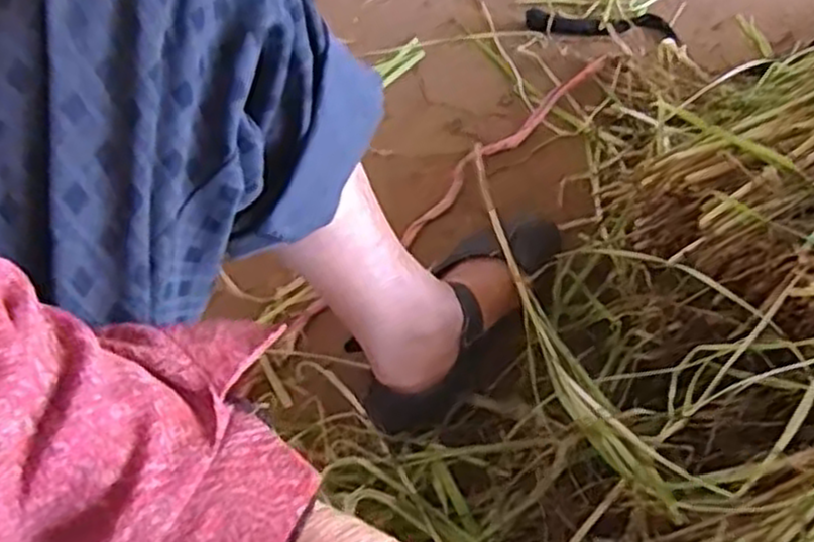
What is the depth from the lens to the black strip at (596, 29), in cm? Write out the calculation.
Edges: (524, 21), (674, 31)
True size across the line of sight ≈ 16.9 cm
Size in the image = √((674 - 524)² + (31 - 21)²) = 150 px
Focal length ≈ 770 px
Depth = focal length · true size / size in the image = 770 · 16.9 / 150 = 86.8 cm
